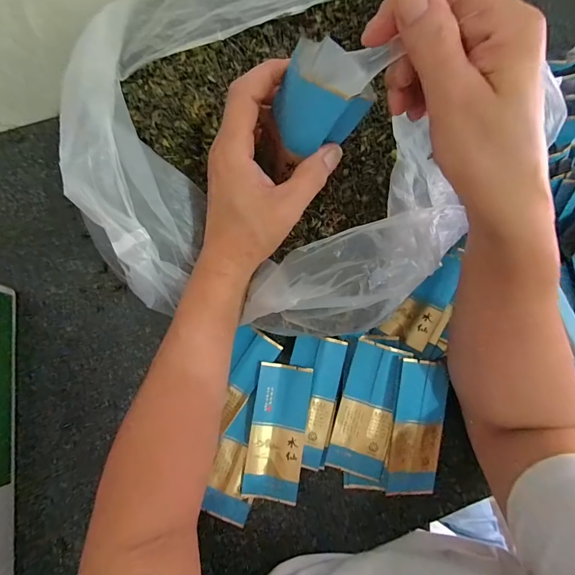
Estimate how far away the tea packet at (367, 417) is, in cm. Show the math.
Opposite edges: (383, 344), (350, 473)
Physical span ≈ 13.1 cm
Apparent span = √((383 − 350)² + (473 − 344)²) = 133 px
Focal length ≈ 350 px
Depth = focal length × physical span / apparent span = 350 × 13.1 / 133 = 34.5 cm
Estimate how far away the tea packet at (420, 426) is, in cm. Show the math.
Opposite edges: (426, 361), (406, 495)
Physical span ≈ 13.1 cm
Apparent span = √((426 − 406)² + (495 − 361)²) = 135 px
Depth = focal length × physical span / apparent span = 350 × 13.1 / 135 = 34.0 cm
